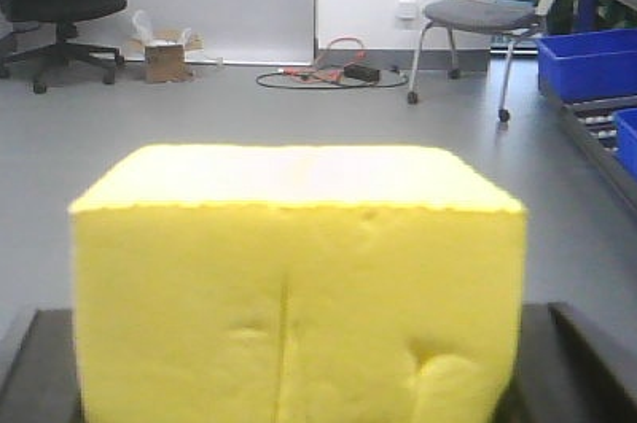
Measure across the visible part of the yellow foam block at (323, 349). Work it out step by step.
Real size ≈ 4.8 cm
Edge pixels: (77, 349), (516, 349)
Apparent size = 516 − 77 = 439 px
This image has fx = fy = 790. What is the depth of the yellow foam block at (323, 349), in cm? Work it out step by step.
Distance from the camera = focal length × real size / apparent size = 790 × 4.8 / 439 = 8.6 cm
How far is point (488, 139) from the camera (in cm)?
311.1
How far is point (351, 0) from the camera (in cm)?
397.0
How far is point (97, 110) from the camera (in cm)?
344.9
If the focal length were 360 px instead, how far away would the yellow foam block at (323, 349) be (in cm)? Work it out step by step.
Distance from the camera = focal length × real size / apparent size = 360 × 4.8 / 439 = 3.9 cm
